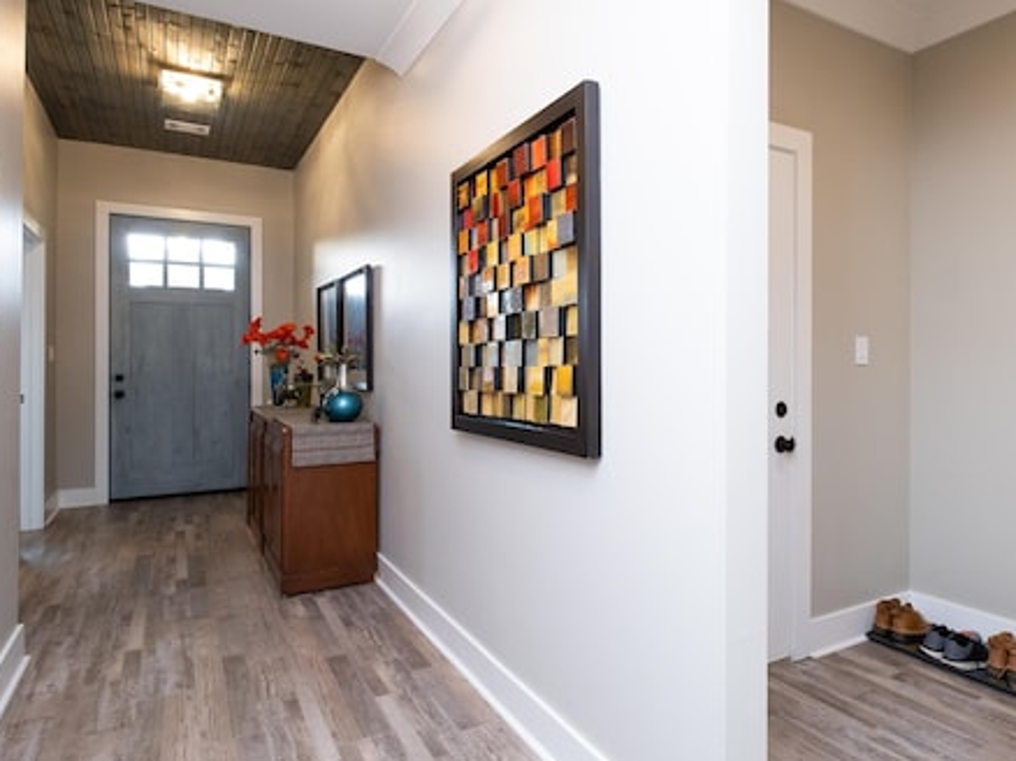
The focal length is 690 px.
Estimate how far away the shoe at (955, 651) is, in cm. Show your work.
Opposite edges: (922, 644), (988, 654)
Real size across the view ≈ 24.8 cm
Apparent size = √((988 − 922)² + (654 − 644)²) = 67 px
Depth = focal length × real size ÷ apparent size = 690 × 24.8 ÷ 67 = 255.4 cm
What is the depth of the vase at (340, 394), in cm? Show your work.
Opposite edges: (342, 362), (342, 422)
Real size across the view ≈ 32.0 cm
Apparent size = 422 − 362 = 60 px
Depth = focal length × real size ÷ apparent size = 690 × 32.0 ÷ 60 = 368.0 cm
